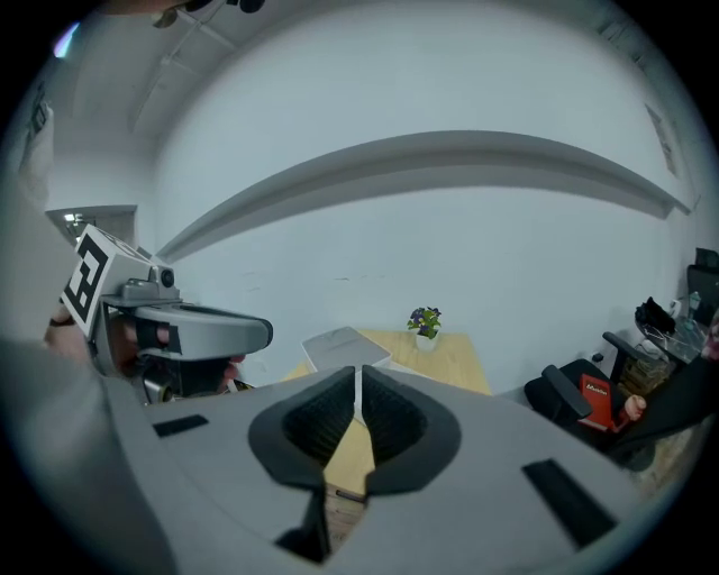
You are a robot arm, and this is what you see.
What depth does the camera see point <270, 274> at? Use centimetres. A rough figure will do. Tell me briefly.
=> The depth is 89 centimetres.
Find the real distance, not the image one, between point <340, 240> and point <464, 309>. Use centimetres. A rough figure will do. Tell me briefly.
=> Roughly 62 centimetres.
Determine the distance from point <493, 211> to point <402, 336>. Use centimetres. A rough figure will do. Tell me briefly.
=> Looks like 63 centimetres.
